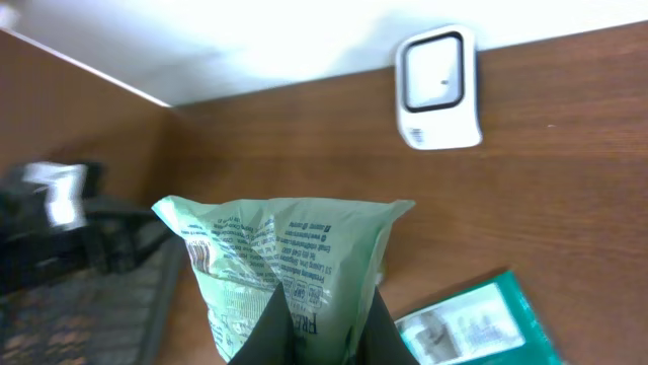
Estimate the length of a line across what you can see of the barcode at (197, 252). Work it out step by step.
Actual span ≈ 1.1 cm
Opposite edges: (197, 241), (197, 269)
Span in pixels = 269 - 241 = 28 px
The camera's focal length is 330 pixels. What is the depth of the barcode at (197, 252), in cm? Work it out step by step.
Distance from the camera = focal length × actual span / span in pixels = 330 × 1.1 / 28 = 13.0 cm
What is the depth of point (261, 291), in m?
0.102
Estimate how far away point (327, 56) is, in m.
0.538
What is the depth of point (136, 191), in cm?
85.1
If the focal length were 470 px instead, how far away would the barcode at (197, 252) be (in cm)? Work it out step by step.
Distance from the camera = focal length × actual span / span in pixels = 470 × 1.1 / 28 = 18.5 cm
